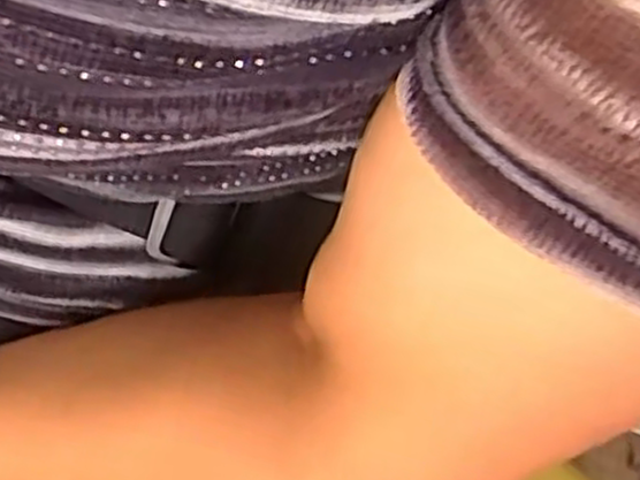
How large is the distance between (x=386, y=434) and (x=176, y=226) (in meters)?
0.118

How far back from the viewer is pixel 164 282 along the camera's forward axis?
12.18 inches

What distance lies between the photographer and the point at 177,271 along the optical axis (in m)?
0.308

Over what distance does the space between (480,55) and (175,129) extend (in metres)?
0.056

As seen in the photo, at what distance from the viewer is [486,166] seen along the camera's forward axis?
0.161 m

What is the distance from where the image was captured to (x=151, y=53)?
14.4 centimetres

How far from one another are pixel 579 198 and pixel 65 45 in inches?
3.53

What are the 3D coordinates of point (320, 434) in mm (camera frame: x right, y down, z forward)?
(0, 51, 228)

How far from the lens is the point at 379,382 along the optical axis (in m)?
0.216

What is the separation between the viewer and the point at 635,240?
157 millimetres

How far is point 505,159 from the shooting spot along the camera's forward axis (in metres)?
0.157

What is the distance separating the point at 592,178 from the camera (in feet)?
0.505

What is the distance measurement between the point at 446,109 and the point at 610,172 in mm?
30

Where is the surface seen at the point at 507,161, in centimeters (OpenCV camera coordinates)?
(3.2, -1.3, 15.7)

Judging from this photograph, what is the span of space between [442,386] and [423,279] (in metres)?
0.025

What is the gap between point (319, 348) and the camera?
0.245m

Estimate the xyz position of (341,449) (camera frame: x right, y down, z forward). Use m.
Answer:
(0.005, 0.053, 0.223)
